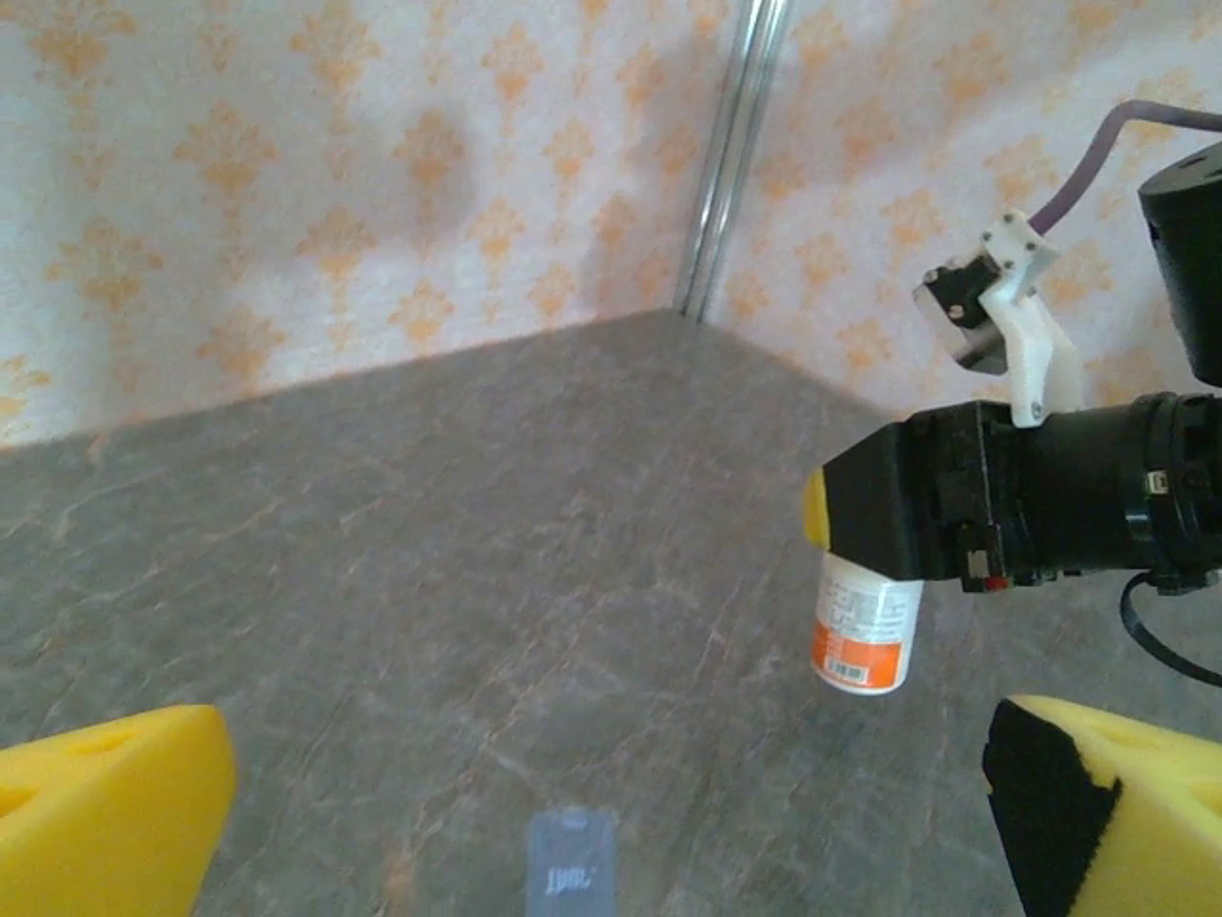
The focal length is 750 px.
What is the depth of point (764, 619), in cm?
41.8
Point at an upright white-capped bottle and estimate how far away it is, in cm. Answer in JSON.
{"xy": [863, 627], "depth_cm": 32.7}
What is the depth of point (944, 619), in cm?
44.8
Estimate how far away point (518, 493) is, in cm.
48.0
